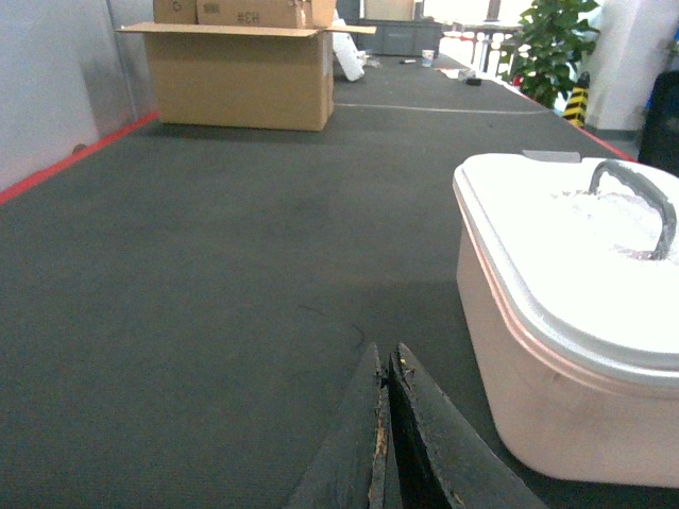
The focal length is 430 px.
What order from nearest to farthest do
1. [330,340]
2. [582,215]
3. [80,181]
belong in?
[582,215]
[330,340]
[80,181]

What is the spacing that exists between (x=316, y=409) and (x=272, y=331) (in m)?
0.117

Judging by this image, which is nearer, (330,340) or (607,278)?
(607,278)

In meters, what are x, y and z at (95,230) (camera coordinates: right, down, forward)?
(-0.379, -0.038, 0.673)

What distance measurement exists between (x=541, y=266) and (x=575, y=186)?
0.578ft

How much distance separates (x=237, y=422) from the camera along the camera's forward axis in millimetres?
369

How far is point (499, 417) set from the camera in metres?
0.330

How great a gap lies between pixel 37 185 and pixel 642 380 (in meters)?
0.964

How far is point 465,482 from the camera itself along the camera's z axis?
0.060m

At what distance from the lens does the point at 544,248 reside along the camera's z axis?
306 millimetres

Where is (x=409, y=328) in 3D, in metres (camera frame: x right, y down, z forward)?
(0.078, 0.083, 0.475)

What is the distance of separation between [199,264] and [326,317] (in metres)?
0.209

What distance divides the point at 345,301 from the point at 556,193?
0.841 feet

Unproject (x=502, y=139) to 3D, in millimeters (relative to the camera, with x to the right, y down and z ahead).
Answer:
(437, -309, 1149)

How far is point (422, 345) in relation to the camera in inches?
17.74

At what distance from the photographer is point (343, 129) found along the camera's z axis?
3.932ft

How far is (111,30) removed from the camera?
1.115 meters

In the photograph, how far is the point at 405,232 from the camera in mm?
680

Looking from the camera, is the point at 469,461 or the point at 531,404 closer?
the point at 469,461

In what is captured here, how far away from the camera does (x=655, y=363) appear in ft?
0.711

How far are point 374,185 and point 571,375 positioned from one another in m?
0.655

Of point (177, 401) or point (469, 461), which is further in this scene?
point (177, 401)

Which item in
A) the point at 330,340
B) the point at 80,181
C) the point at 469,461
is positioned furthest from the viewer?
the point at 80,181
